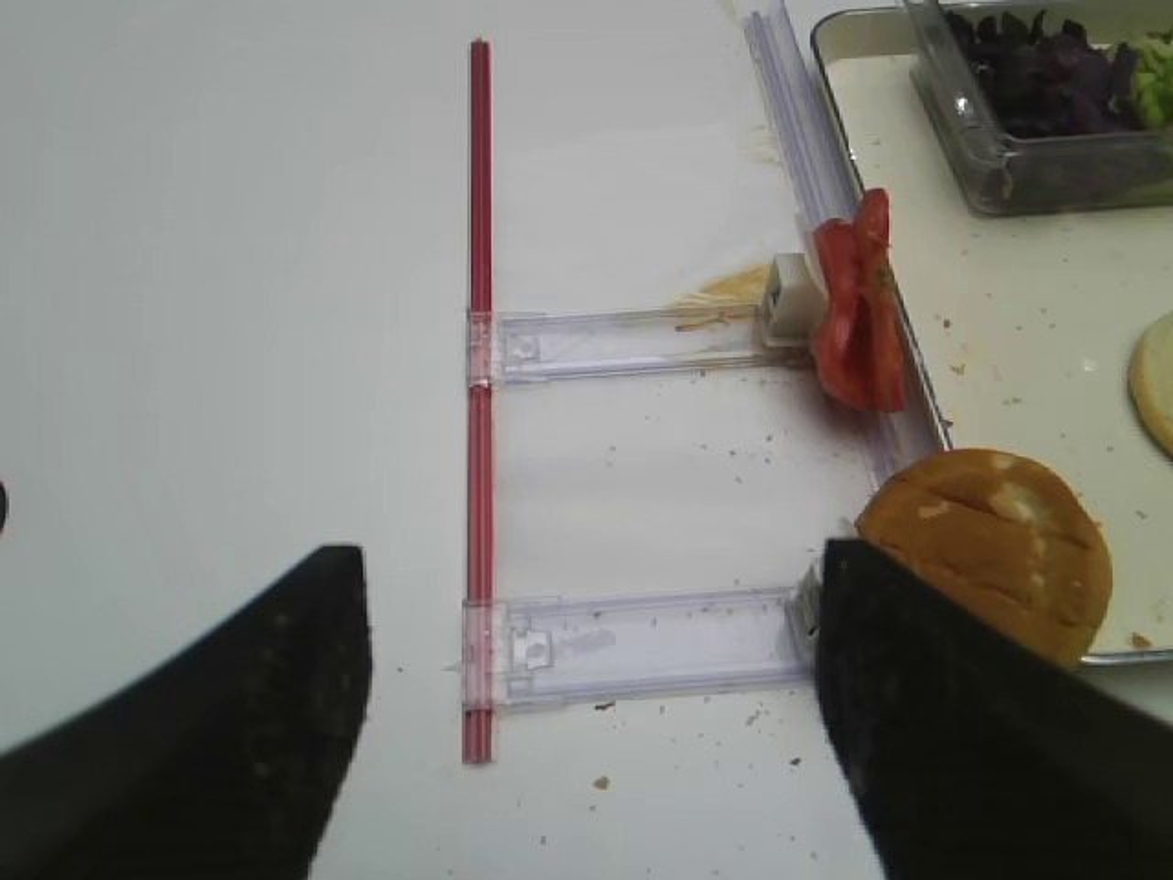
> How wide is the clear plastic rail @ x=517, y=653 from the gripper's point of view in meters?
0.035 meters
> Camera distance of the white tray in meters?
0.406 meters
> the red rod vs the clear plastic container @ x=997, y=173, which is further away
the clear plastic container
